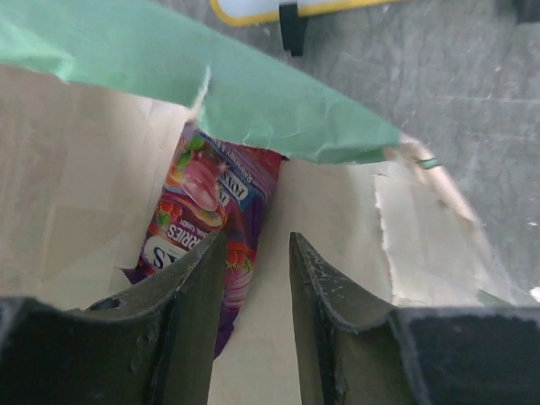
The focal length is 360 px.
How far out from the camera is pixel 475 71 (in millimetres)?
232

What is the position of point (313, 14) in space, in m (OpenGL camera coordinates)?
(0.031, 0.133, -0.250)

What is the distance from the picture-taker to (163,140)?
1.118 ft

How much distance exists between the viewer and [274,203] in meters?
0.295

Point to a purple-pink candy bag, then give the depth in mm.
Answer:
[199, 224], 277 mm

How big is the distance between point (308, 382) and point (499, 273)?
0.640 feet

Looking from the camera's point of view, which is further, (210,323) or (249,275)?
(249,275)

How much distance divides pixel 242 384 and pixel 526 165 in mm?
274

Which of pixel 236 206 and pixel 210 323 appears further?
pixel 236 206

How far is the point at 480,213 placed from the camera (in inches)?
9.16

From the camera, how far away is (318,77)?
0.276 m

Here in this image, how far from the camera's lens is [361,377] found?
5.1 centimetres

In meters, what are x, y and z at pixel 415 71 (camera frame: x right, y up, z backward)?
(0.101, 0.091, -0.247)

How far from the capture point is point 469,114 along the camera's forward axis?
0.234 m

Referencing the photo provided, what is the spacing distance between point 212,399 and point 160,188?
199mm

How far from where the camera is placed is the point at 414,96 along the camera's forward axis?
24.8 centimetres

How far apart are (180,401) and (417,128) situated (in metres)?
0.226

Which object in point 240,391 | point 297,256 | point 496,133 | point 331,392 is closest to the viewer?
point 331,392
